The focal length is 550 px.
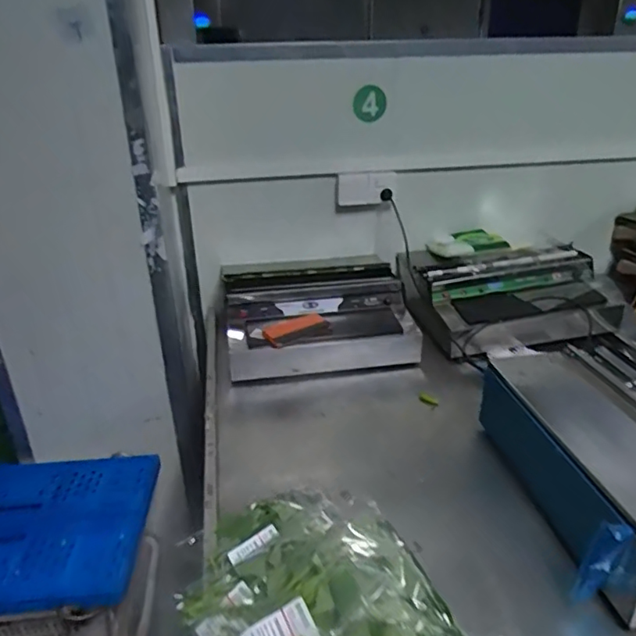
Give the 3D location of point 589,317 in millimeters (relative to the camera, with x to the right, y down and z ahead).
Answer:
(721, -1, 1451)

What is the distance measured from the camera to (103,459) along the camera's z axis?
1.393 m

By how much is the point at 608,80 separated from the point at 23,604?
1922 millimetres

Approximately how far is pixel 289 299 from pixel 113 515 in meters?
0.668

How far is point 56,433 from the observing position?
1.400 meters

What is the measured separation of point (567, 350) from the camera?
113.8 cm

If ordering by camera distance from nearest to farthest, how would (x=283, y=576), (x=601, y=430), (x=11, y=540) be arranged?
(x=283, y=576) → (x=601, y=430) → (x=11, y=540)

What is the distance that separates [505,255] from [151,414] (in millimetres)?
1064

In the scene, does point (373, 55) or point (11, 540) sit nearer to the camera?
point (11, 540)

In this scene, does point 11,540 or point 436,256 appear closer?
point 11,540

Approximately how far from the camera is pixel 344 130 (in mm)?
1530

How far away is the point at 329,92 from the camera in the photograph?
1.476m

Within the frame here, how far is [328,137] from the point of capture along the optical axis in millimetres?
1536

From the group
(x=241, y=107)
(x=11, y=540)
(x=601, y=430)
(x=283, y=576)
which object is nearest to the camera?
(x=283, y=576)

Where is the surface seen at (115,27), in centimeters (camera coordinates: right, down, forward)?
(-35.5, -50.8, 95.5)

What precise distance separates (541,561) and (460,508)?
0.156 metres

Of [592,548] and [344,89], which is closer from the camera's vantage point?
[592,548]

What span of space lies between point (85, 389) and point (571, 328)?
1.282m

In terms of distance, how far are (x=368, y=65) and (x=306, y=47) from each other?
6.72 inches

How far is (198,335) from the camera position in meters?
1.684

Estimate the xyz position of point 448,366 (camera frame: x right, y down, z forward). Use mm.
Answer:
(339, 125, 1422)

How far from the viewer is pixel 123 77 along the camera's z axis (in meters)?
1.004

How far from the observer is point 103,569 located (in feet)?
3.588
